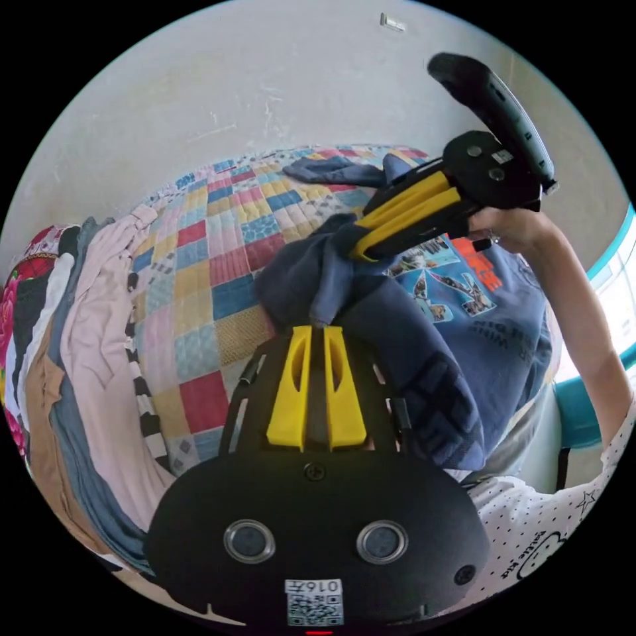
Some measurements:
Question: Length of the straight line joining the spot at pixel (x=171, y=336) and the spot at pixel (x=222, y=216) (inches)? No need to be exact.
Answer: about 11 in

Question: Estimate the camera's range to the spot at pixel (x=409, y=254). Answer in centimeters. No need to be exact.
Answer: about 27 cm

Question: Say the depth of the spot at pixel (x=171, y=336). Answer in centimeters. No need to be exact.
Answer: about 23 cm

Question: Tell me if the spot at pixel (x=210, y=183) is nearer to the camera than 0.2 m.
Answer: no

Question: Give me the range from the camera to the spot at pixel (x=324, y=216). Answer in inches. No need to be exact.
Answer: about 13 in

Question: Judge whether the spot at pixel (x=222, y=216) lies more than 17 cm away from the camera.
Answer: yes

